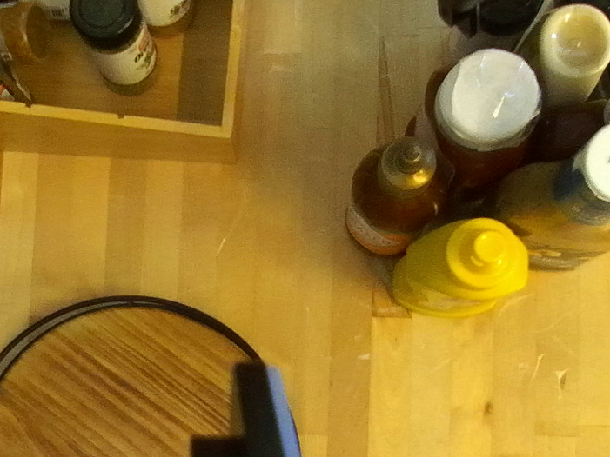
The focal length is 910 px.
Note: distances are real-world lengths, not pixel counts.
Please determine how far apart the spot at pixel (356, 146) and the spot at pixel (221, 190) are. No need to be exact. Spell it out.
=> One hundred three millimetres
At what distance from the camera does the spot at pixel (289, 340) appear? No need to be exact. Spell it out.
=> Six hundred sixty-five millimetres
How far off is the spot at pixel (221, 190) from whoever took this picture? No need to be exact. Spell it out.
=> Six hundred eighty-six millimetres
